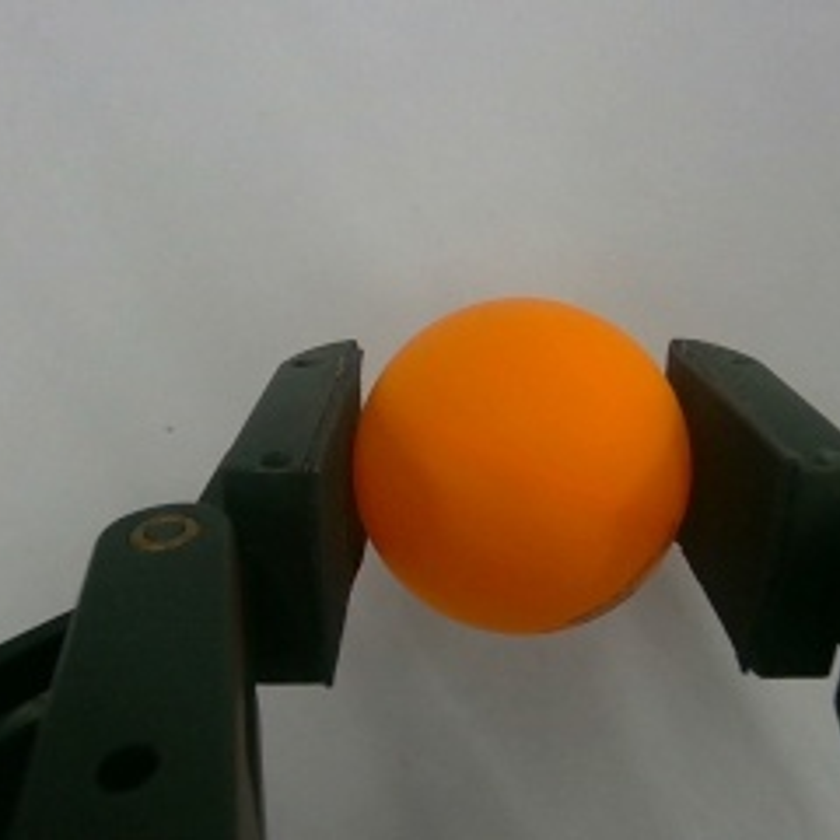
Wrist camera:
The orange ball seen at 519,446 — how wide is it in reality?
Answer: 41 mm
